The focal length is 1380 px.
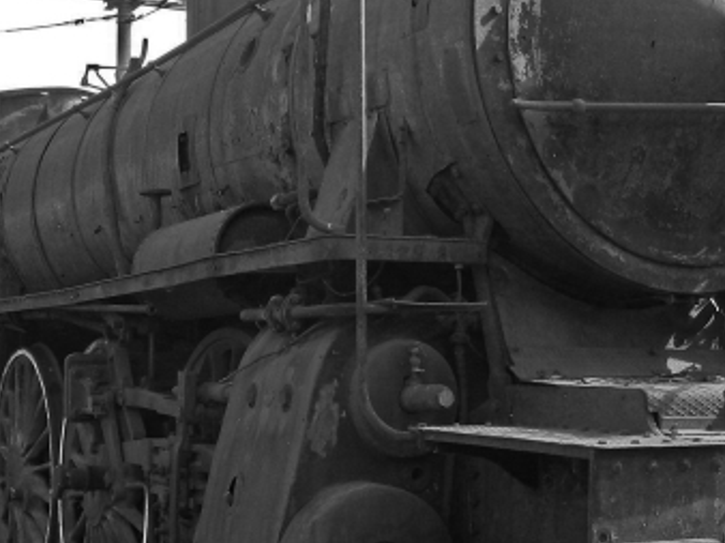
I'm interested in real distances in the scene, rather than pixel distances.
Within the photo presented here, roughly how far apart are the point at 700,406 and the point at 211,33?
374 centimetres

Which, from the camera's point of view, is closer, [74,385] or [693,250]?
[693,250]

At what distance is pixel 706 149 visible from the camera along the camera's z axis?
15.7 feet

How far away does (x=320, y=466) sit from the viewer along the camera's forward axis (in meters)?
4.59

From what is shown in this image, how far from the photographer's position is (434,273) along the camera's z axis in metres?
5.09

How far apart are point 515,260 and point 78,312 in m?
3.40

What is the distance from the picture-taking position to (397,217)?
4987mm

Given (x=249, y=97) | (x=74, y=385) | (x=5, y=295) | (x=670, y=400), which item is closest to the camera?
(x=670, y=400)

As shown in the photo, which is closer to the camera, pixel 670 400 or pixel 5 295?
pixel 670 400

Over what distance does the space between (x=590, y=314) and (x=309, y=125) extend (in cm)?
134

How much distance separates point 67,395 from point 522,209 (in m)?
3.77

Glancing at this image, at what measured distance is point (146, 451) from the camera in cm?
665

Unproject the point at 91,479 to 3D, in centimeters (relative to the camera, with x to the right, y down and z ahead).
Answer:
(-144, 110, 730)

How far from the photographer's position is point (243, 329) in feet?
20.4

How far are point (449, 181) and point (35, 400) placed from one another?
14.9 ft

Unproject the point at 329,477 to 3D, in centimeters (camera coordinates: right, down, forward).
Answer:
(-11, 69, 460)

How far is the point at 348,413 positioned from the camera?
4647 millimetres

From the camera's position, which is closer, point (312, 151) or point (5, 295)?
point (312, 151)

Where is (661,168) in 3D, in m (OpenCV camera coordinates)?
(1.03, -0.36, 4.77)

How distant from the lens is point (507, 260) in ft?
16.1

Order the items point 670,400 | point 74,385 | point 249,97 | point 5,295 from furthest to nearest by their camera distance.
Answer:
1. point 5,295
2. point 74,385
3. point 249,97
4. point 670,400

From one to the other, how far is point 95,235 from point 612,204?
13.2 ft

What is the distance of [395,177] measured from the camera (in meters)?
5.06
